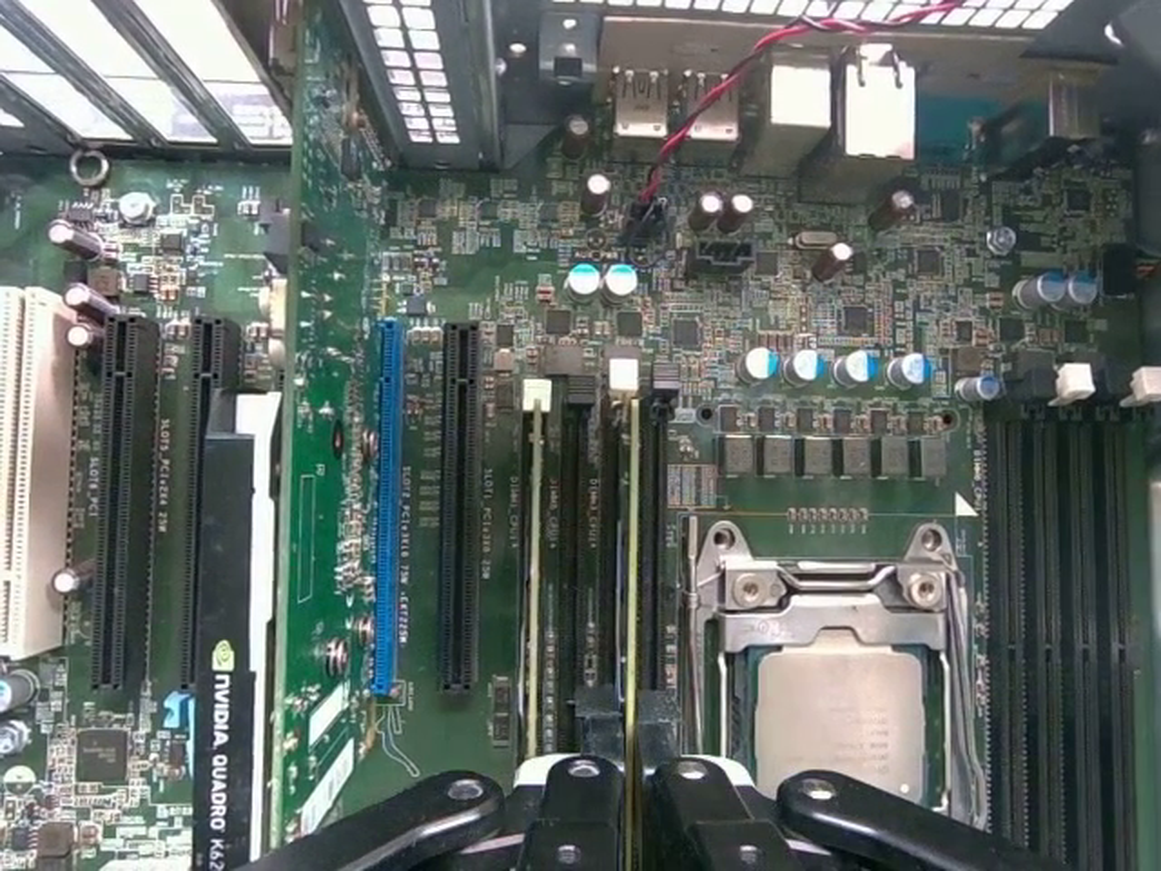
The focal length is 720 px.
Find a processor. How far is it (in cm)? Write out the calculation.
Position in the image: (839, 712)
Endpoints: (755, 711), (924, 717)
Size in pixels = √((924 − 755)² + (717 − 711)²) = 169 px
Physical size ≈ 4.4 cm
Distance = focal length × physical size ÷ size in pixels = 720 × 4.4 ÷ 169 = 18.7 cm
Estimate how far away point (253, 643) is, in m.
0.111
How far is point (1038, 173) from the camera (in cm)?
19.9
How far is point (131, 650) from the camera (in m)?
0.172
